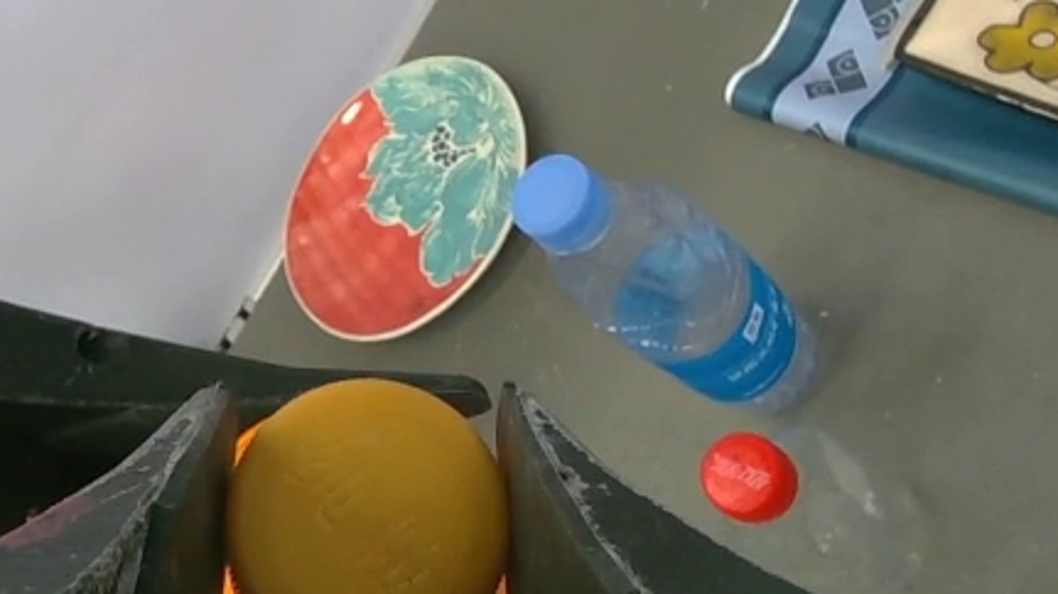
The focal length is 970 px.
If the blue cap at x=563, y=197 tows the red cap at x=749, y=477 behind it, which way is the pair heading in the image, right or left? Return JSON. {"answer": "left"}
From the camera's view, does putting your hand on the left side of the blue cap at x=563, y=197 and pushing move the blue cap at x=563, y=197 toward the red cap at x=749, y=477? Return JSON. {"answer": "yes"}
With y measured downward from the top of the image, whose center has the higher y number, the red cap at x=749, y=477 or the blue cap at x=563, y=197? Return JSON. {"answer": "the red cap"}
